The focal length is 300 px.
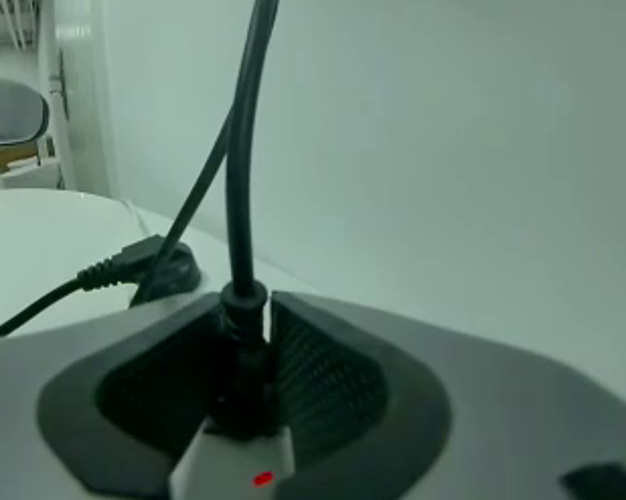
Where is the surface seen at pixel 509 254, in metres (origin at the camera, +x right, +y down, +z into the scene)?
(0.098, 0.007, 0.151)

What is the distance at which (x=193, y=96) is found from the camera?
0.846ft

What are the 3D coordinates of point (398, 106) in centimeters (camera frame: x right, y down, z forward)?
(4.7, -7.2, 14.9)

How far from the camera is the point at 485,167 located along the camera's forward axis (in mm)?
138

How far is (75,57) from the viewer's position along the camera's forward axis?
0.502 m

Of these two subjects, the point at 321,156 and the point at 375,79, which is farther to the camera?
the point at 321,156

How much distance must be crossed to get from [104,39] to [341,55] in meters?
0.478

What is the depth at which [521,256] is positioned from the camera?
0.147 m

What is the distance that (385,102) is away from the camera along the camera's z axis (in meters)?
0.152

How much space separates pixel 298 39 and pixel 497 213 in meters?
0.150

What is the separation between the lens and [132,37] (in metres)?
0.293

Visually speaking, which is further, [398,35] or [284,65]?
[284,65]

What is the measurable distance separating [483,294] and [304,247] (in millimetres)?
129

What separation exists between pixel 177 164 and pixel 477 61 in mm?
321

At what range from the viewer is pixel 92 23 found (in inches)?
14.62

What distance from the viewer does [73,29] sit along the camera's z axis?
0.466 meters

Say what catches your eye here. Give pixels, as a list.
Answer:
- red light (262, 478)

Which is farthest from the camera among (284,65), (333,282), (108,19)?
(108,19)
